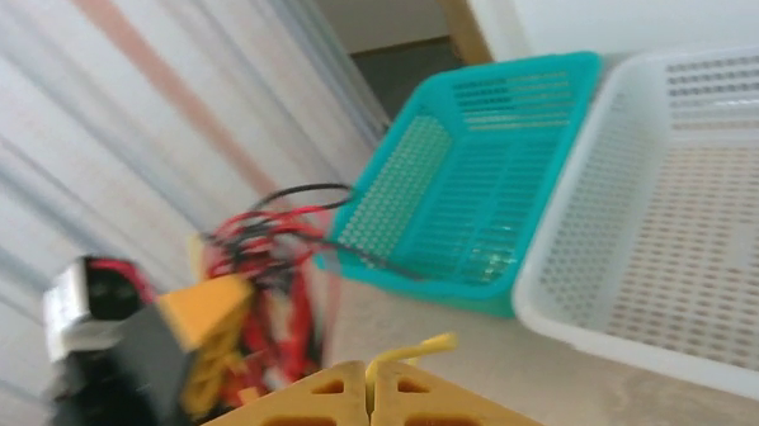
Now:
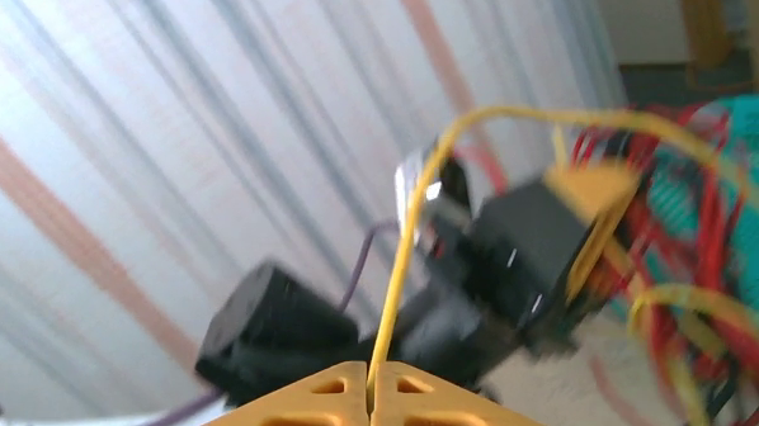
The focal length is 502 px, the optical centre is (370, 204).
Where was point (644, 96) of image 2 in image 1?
[421, 72]
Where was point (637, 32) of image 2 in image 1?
[402, 15]
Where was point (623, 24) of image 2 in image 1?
[389, 9]
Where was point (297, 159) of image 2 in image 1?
[13, 223]
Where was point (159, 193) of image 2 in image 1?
out of view
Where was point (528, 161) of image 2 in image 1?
[291, 163]
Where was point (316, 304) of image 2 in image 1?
moved
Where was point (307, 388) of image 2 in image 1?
on the gripper
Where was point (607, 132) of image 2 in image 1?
moved
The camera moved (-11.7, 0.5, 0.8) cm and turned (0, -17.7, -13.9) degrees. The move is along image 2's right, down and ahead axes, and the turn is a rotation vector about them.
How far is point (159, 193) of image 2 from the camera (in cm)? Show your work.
Match in image 1: out of view, so can't triangulate
Depth ~ 59.7 cm
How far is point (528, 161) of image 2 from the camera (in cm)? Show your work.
Match in image 1: (291, 163)
Lens distortion: small
With the camera's turn undone = (291, 163) rotated by (0, 17.7, 13.9) degrees = (458, 164)
Parallax in x = 458 - 528 = -70 px
Pixels from centre = 458 - 370 = 88 px
Depth = (focal length * move right - pixels from centre * move ahead) / parallax = (502 * (-11.7) - 88 * 0.8) / (-70) = (-5873.4 - 70.4) / (-70) = -5943.8 / (-70) = 84.9 cm
